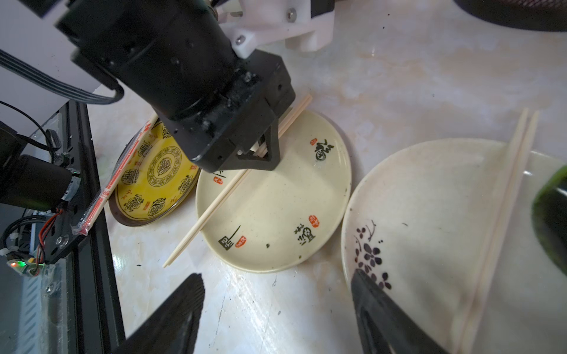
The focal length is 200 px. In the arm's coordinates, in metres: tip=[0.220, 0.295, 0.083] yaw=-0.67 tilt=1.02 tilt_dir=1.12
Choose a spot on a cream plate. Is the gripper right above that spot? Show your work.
Cream plate: pixel (278, 218)
Spot straight below the gripper: (307, 287)
Offset right in the picture ≈ -0.022 m
Offset up in the picture ≈ 0.052 m
Picture right, in the arm's axes = (cos(yaw), sin(yaw)) = (cos(-0.67), sin(-0.67)) = (0.784, -0.621)
Picture up, in the arm's axes = (-sin(yaw), cos(yaw)) = (0.621, 0.784)
Move = offset right × picture right + offset up × picture up = -0.022 × (0.784, -0.621) + 0.052 × (0.621, 0.784) = (0.015, 0.054) m
New position = tip + move = (0.220, 0.295) + (0.015, 0.054) = (0.235, 0.349) m
Distance to move = √(0.015² + 0.054²) = 0.056 m
Lined up (within 0.02 m)? 0.056 ≥ 0.02, so no
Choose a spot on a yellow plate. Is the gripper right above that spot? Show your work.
Yellow plate: pixel (158, 180)
Spot straight below the gripper: (307, 287)
Offset right in the picture ≈ -0.185 m
Offset up in the picture ≈ 0.113 m
Picture right, in the arm's axes = (cos(yaw), sin(yaw)) = (cos(-0.67), sin(-0.67)) = (0.784, -0.621)
Picture up, in the arm's axes = (-sin(yaw), cos(yaw)) = (0.621, 0.784)
Move = offset right × picture right + offset up × picture up = -0.185 × (0.784, -0.621) + 0.113 × (0.621, 0.784) = (-0.075, 0.203) m
New position = tip + move = (0.220, 0.295) + (-0.075, 0.203) = (0.145, 0.498) m
Distance to move = √((-0.075)² + 0.203²) = 0.216 m
Lined up (within 0.02 m)? 0.216 ≥ 0.02, so no
